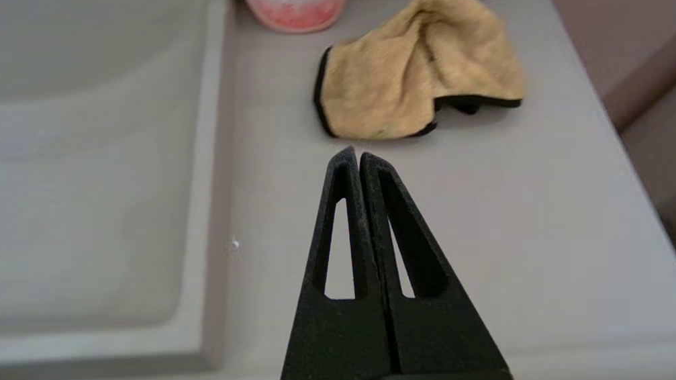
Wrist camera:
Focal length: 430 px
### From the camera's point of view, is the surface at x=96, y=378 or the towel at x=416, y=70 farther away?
The towel at x=416, y=70 is the more distant one.

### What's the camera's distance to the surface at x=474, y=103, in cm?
Somewhere near 37.9 centimetres.

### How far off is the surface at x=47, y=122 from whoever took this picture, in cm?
Looks like 42.9 centimetres.

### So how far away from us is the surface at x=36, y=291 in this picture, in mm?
It's roughly 334 millimetres from the lens.

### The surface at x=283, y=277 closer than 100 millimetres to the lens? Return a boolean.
False

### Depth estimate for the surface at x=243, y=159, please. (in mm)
362 millimetres or so.

